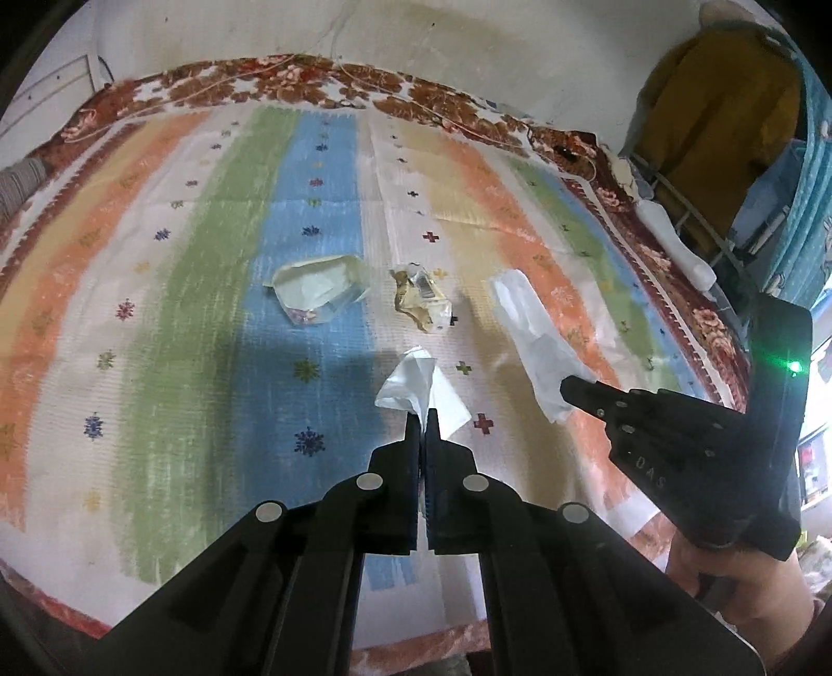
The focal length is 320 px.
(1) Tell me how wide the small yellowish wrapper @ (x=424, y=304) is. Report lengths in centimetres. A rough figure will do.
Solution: Around 5 cm across.
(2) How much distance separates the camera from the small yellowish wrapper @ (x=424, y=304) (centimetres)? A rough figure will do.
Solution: It's about 30 cm away.
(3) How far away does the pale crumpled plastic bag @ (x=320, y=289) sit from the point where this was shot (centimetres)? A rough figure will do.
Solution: About 26 cm from the camera.
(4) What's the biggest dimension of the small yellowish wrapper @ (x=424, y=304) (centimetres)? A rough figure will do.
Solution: 7 cm.
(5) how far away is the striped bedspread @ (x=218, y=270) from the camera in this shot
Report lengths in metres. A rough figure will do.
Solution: The striped bedspread @ (x=218, y=270) sits about 0.26 m away.
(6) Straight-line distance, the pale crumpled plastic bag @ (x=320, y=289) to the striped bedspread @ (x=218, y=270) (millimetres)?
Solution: Around 116 mm, point to point.
